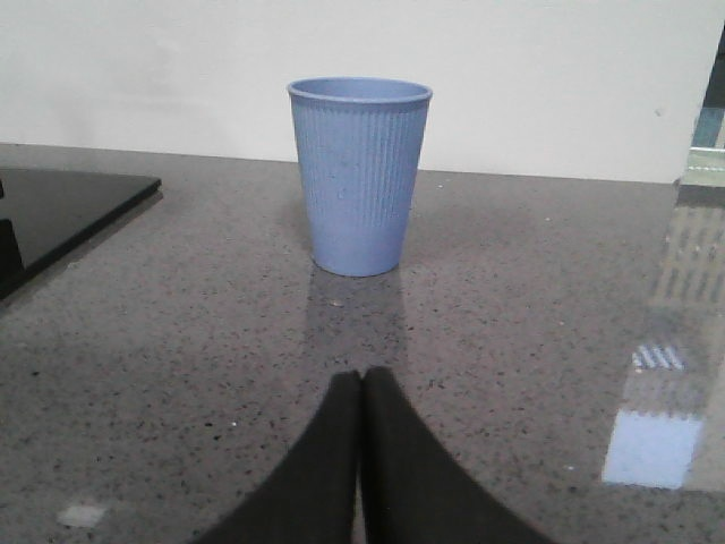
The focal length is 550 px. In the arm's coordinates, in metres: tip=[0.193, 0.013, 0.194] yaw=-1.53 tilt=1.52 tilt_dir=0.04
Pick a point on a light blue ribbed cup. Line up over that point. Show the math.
Light blue ribbed cup: at (358, 125)
Spot straight below the gripper: below the image
Offset right in the image ~ -0.003 m
Offset up in the image ~ 0.194 m
Image right, in the arm's axes = (cos(yaw), sin(yaw)) = (cos(-1.53), sin(-1.53)) = (0.041, -0.999)
Image up, in the arm's axes = (-sin(yaw), cos(yaw)) = (0.999, 0.041)
Move = offset right * image right + offset up * image up = -0.003 * (0.041, -0.999) + 0.194 * (0.999, 0.041) = (0.194, 0.011) m
Target = tip + move = (0.193, 0.013) + (0.194, 0.011) = (0.387, 0.024) m
Distance to move = sqrt(0.194**2 + 0.011**2) = 0.194 m
Lined up to begin with (within 0.02 m)? 0.194 >= 0.02, so no
